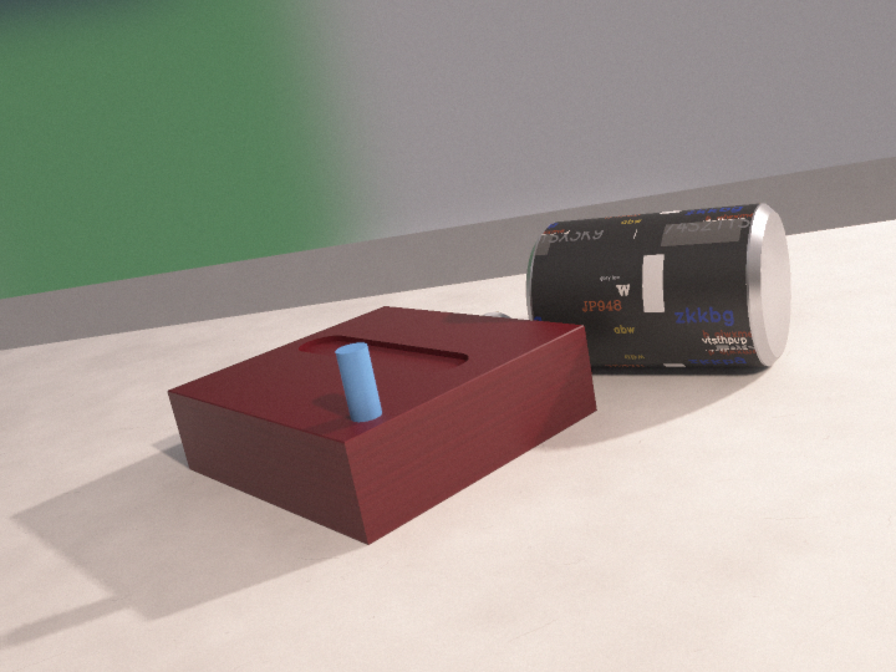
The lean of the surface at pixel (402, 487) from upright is 0 degrees.
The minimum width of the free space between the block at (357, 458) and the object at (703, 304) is 0.5 inches.
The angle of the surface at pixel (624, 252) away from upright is 45 degrees.
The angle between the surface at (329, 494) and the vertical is 0 degrees.
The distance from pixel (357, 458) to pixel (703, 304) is 6.7 inches.
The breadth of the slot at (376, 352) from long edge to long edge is 1.0 inches.
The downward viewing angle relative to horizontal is 16 degrees.
